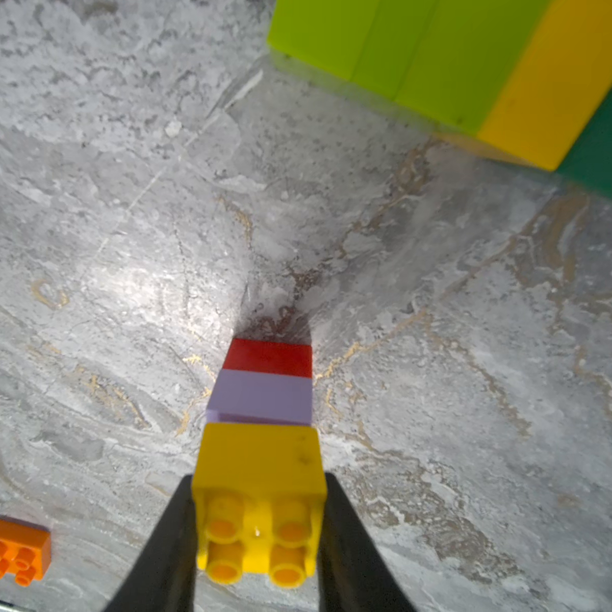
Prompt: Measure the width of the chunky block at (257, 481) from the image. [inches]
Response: 1.2 in

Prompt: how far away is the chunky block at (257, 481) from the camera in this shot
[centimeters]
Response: 8.1 cm

